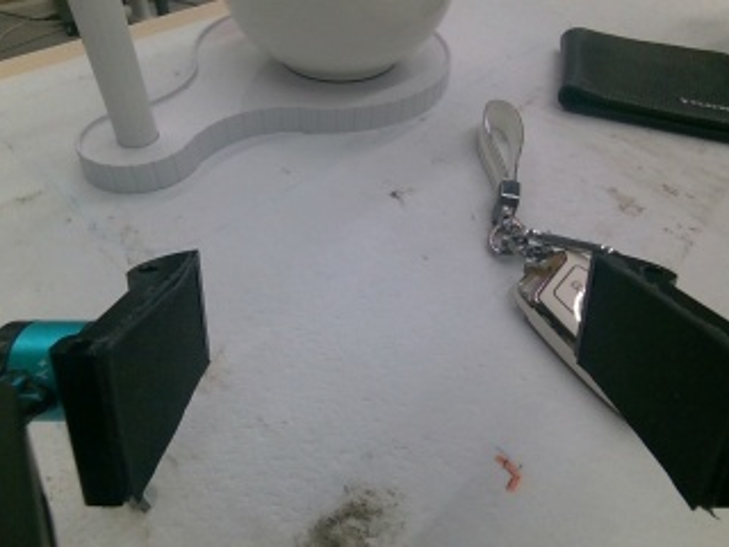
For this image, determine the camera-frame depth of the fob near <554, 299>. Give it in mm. 185 mm
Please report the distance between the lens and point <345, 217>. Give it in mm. 230 mm
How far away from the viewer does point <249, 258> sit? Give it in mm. 208 mm
